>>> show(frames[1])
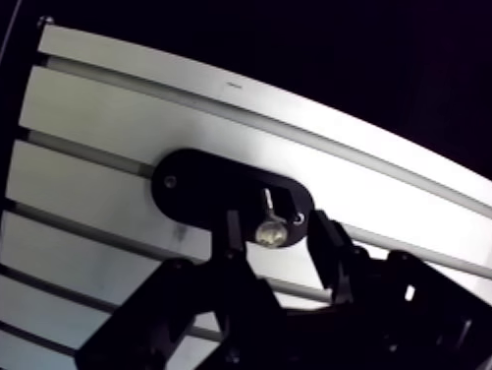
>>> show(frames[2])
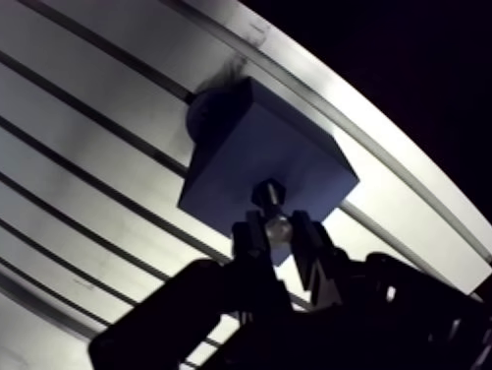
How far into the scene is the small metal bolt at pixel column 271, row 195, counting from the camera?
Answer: 0.196 m.
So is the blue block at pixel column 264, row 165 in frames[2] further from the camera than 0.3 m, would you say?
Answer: No.
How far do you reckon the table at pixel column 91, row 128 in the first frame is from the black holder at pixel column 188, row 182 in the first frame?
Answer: 0.070 m.
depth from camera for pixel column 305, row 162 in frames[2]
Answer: 0.199 m.
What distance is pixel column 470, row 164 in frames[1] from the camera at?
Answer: 0.262 m.
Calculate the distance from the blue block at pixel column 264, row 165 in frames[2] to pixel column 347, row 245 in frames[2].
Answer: 0.149 m.
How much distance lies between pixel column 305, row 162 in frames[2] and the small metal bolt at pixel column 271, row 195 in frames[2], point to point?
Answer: 0.025 m.
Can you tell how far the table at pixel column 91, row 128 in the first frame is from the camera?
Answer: 0.218 m.
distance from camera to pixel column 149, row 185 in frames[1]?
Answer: 0.229 m.
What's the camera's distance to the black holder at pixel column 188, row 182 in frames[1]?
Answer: 0.223 m.
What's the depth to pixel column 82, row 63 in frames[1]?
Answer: 0.215 m.
